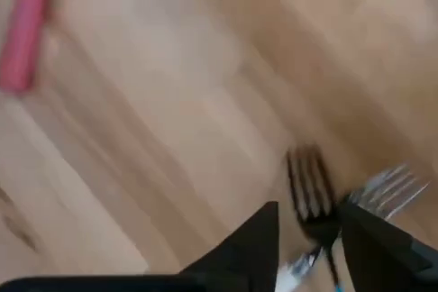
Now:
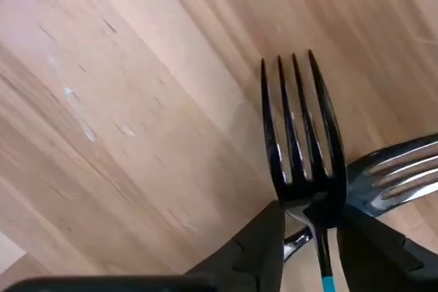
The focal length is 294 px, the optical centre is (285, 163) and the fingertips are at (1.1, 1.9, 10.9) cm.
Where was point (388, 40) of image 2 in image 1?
[365, 129]
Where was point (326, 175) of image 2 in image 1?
[326, 215]
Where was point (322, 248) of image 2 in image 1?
[331, 259]
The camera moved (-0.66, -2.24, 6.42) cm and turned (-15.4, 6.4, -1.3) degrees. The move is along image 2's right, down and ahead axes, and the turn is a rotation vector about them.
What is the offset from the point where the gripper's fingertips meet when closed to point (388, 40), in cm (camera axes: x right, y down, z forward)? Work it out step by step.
In image 1: (365, 129)
Lens distortion: small
Corrected for the turn = (365, 129) rotated by (15.4, -6.4, 1.3) degrees = (336, 48)
Parallax in x = 336 - 388 = -52 px
Pixels from centre = 336 - 285 = 51 px
Depth = (focal length × move right - pixels from centre × move ahead) / parallax = (294 × (-0.66) - 51 × 6.42) / (-52) = (-194.04 - 327.42) / (-52) = -521.46 / (-52) = 10.0 cm
Right of the camera = (x - centre x) × depth / focal length = (388 - 285) × 10.0 / 294 = 3.5 cm
Down from the camera = (y - centre y) × depth / focal length = (40 - 163) × 10.0 / 294 = -4.2 cm
Offset = (right, down, depth) - fingertips = (3.5, -4.2, 10.0) - (1.1, 1.9, 10.9) = (2.4, -6.1, -0.9) cm
Between the fingers? no
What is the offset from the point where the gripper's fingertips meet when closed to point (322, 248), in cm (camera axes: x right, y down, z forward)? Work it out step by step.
In image 1: (331, 259)
Lens distortion: small
Corrected for the turn = (331, 259) rotated by (15.4, -6.4, 1.3) degrees = (295, 177)
Parallax in y = 177 - 248 = -71 px
Pixels from centre = 177 - 163 = 14 px
Depth = (focal length × move down - pixels from centre × move ahead) / parallax = (294 × (-2.24) - 14 × 6.42) / (-71) = (-658.56 - 89.88) / (-71) = -748.44 / (-71) = 10.5 cm
Right of the camera = (x - centre x) × depth / focal length = (322 - 285) × 10.5 / 294 = 1.3 cm
Down from the camera = (y - centre y) × depth / focal length = (248 - 163) × 10.5 / 294 = 3.0 cm
Offset = (right, down, depth) - fingertips = (1.3, 3.0, 10.5) - (1.1, 1.9, 10.9) = (0.2, 1.1, -0.4) cm
Between the fingers? yes
